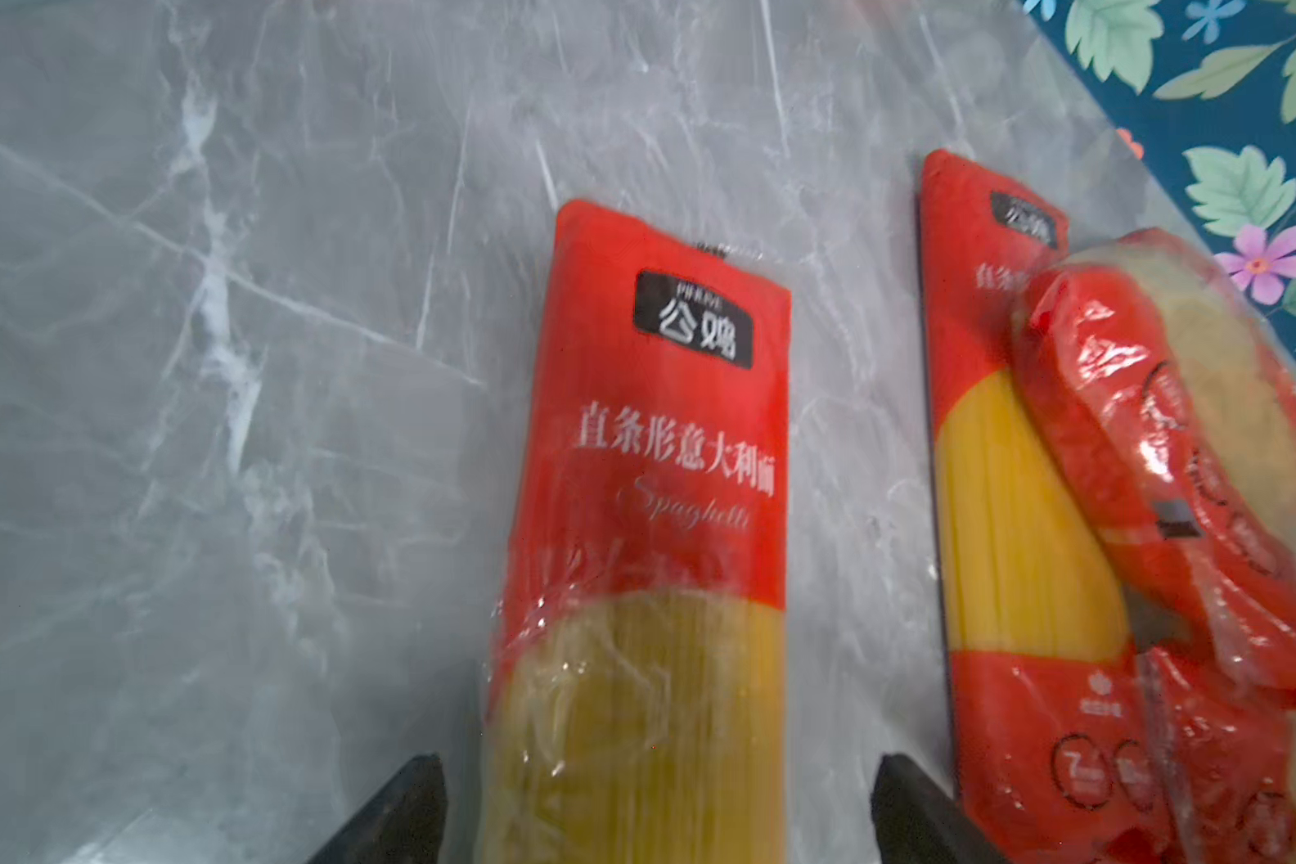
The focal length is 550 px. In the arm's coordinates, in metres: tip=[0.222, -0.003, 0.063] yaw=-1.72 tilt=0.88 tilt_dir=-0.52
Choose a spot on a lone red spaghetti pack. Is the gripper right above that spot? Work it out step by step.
Lone red spaghetti pack: at (650, 453)
Where the gripper would land: (607, 769)
Offset right in the picture ≈ 0.008 m
Offset up in the picture ≈ 0.069 m
Picture right, in the arm's axes = (cos(yaw), sin(yaw)) = (cos(-1.72), sin(-1.72)) = (-0.149, -0.989)
Picture up, in the arm's axes = (-sin(yaw), cos(yaw)) = (0.989, -0.149)
Move = offset right · picture right + offset up · picture up = 0.008 · (-0.149, -0.989) + 0.069 · (0.989, -0.149) = (0.067, -0.018) m
Goal = tip + move = (0.222, -0.003) + (0.067, -0.018) = (0.289, -0.021) m
Length of the move = √(0.067² + (-0.018)²) = 0.069 m
Lined up (within 0.02 m)? 0.069 ≥ 0.02, so no
